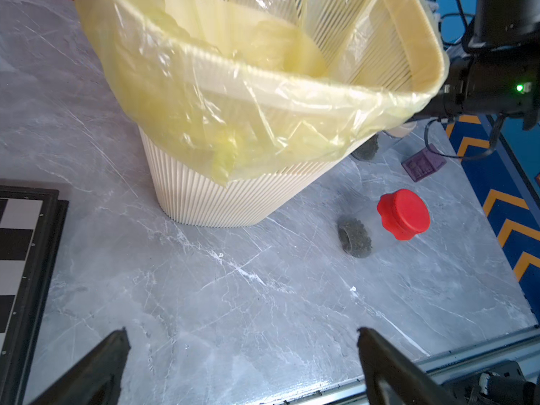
gripper-frame offset to the yellow bag at (253, 82)? Roughly 0.4 cm right, 8.6 cm up and 6.2 cm forward.
